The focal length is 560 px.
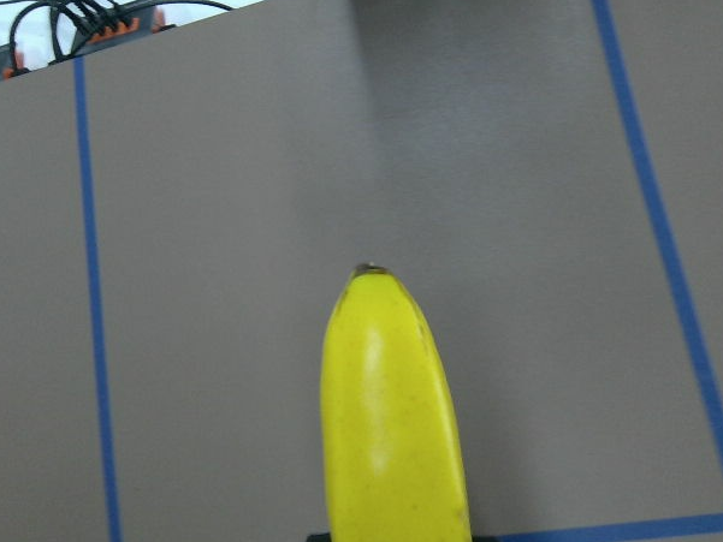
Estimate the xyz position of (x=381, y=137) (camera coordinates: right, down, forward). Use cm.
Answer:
(1.4, -9.4, 39.1)

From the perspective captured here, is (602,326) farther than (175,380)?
No

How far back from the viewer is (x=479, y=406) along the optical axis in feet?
1.163

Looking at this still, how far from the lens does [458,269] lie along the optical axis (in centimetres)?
36.8

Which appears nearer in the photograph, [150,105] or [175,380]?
[175,380]

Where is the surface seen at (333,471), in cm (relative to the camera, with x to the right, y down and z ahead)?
(-0.7, 5.4, 14.9)

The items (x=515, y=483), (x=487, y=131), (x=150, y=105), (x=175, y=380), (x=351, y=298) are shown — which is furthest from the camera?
(x=150, y=105)

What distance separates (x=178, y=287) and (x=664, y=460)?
33.9 centimetres

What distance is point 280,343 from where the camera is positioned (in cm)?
38.8

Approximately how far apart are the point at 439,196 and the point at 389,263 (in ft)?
0.188

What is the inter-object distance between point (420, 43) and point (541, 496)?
312mm

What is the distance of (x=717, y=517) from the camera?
31.9cm

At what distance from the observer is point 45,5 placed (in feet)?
1.844

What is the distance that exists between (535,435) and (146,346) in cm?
27.8

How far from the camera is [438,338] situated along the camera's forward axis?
1.199ft

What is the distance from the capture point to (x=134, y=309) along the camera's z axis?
415 mm

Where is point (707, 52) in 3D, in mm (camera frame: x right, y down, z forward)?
(221, -140, 352)

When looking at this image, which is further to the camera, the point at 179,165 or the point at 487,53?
the point at 179,165

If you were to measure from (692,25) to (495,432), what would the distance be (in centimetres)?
29.0

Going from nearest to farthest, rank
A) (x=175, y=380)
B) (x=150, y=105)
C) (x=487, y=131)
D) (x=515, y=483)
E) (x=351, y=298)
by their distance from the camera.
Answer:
(x=351, y=298), (x=515, y=483), (x=487, y=131), (x=175, y=380), (x=150, y=105)

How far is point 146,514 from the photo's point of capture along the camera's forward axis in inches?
15.43

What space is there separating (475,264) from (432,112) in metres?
0.111

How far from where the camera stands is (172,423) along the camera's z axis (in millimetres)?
397
